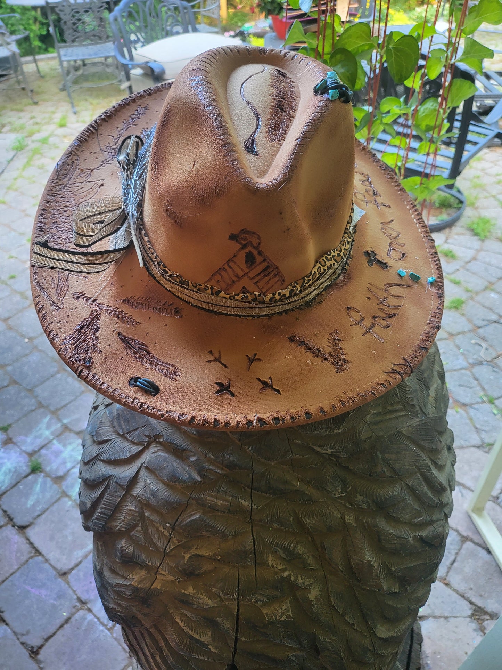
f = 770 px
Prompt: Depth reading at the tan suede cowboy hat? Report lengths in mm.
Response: 578 mm

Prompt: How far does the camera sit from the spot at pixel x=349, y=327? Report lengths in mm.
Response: 630 mm

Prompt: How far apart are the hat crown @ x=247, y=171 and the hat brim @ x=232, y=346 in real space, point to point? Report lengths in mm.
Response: 138 mm

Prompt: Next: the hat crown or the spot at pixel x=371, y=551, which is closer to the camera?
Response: the hat crown

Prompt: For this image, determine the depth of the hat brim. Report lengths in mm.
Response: 610 mm

